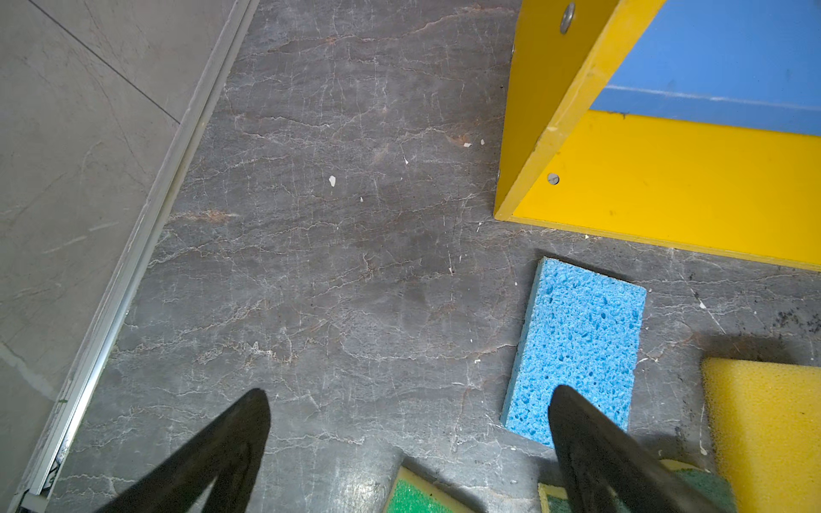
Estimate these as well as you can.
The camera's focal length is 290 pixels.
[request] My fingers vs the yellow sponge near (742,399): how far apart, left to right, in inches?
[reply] Probably 8.4 inches right.
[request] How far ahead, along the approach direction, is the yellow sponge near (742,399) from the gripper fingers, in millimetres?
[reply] Still 58 millimetres.
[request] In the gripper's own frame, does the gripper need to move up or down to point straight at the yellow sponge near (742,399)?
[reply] In the gripper frame, the vertical direction toward the yellow sponge near (742,399) is down.
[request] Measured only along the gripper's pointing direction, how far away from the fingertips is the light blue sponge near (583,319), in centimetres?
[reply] 10.3 centimetres along the approach axis.
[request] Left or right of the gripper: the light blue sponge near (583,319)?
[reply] Easy: right.
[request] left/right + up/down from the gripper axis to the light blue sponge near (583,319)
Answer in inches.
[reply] Move the gripper 5.1 inches right and 2.1 inches down.
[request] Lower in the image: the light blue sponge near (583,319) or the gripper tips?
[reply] The gripper tips are lower in the image.
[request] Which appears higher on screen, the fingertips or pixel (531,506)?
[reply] The fingertips are higher in the shot.
